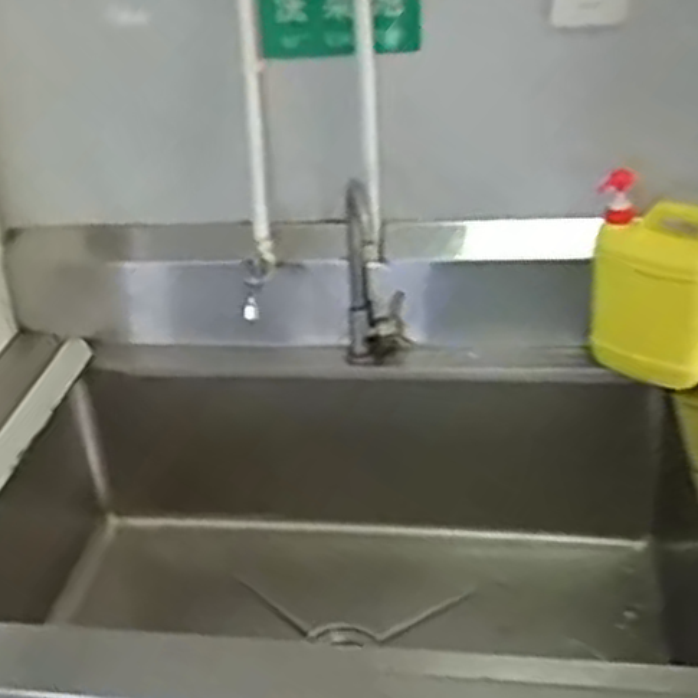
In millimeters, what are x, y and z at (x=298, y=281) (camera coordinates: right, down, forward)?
(-68, -91, 1386)

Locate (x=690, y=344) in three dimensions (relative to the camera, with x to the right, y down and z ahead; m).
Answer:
(0.401, -0.005, 1.252)

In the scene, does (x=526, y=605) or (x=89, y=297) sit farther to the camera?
(x=89, y=297)

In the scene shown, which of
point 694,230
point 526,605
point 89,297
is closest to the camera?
point 694,230

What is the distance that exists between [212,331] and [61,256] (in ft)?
0.797

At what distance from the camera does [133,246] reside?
1448mm

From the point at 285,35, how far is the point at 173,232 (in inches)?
12.45

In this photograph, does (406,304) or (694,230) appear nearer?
(694,230)

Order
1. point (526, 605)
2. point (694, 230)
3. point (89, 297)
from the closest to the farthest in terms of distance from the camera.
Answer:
point (694, 230), point (526, 605), point (89, 297)

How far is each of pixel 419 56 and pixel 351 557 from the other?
679 mm

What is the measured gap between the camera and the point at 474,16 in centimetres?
124.9

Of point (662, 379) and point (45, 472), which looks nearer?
point (662, 379)

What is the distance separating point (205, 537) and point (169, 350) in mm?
270

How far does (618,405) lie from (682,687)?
19.75 inches

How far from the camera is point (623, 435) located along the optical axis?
1.348m

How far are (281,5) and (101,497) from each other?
0.744m

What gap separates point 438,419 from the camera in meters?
1.420

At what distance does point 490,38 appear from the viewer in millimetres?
1285

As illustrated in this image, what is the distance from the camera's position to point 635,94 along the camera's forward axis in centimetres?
138.3

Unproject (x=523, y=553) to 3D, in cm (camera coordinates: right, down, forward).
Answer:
(23.5, 27.7, 143.0)

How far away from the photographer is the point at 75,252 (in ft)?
4.760

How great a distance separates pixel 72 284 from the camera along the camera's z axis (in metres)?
1.463

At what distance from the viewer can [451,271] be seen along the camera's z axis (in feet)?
4.511
